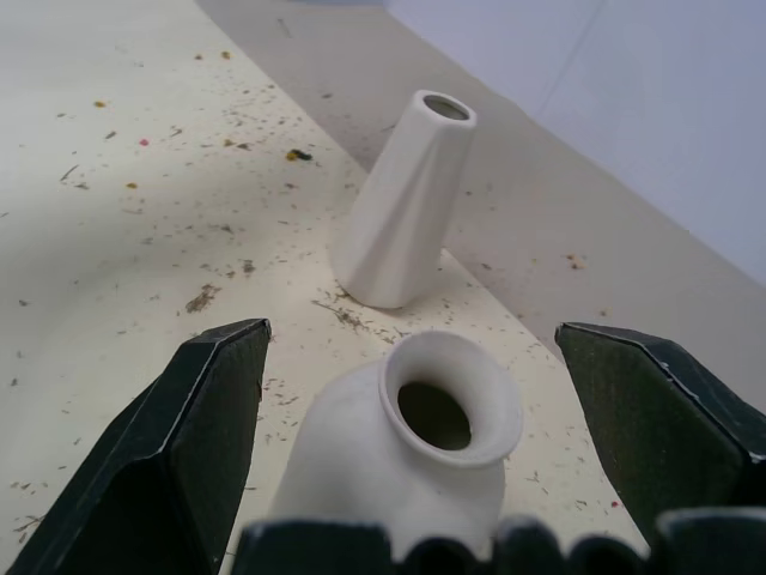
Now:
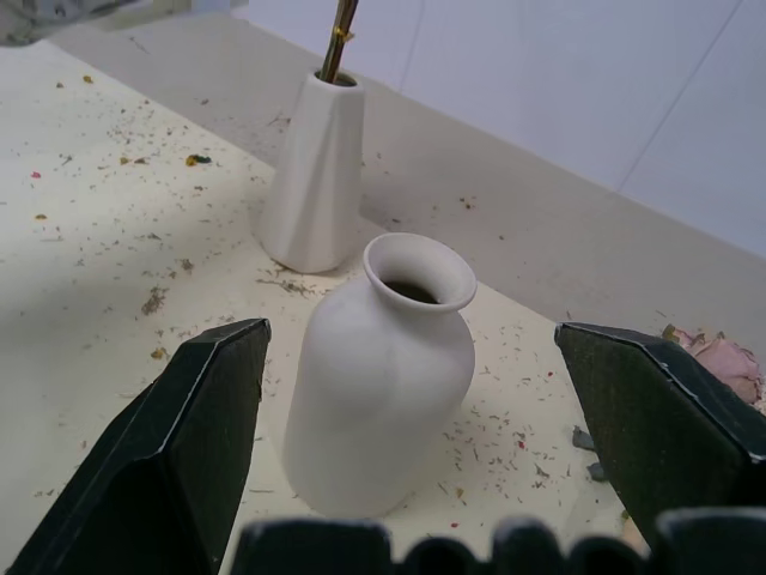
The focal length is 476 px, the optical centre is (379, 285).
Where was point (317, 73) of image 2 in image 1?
[426, 99]
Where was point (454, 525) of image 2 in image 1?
out of view
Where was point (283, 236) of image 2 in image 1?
[350, 262]
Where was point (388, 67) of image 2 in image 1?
[530, 91]
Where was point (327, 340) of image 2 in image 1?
[321, 436]
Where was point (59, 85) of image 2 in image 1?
[198, 57]
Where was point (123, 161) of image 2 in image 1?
[227, 143]
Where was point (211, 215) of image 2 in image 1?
[291, 217]
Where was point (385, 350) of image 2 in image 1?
[378, 481]
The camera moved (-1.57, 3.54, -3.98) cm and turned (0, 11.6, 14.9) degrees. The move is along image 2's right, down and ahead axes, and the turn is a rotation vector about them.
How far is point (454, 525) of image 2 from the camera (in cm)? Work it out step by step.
In image 1: out of view, so can't triangulate
Depth by eye ≈ 25.4 cm
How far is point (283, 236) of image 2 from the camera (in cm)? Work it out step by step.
In image 1: (350, 262)
Lens distortion: small
With the camera's turn undone = (350, 262) rotated by (0, -11.6, -14.9) degrees = (247, 283)
Parallax in y = 283 - 236 = 47 px
Pixels from centre = 283 - 285 = -2 px
Depth = (focal length × move down - pixels from centre × move ahead) / parallax = (476 × 3.54 - (-2) × (-3.98)) / 47 = (1685.04 - 7.96) / 47 = 1677.08 / 47 = 35.7 cm
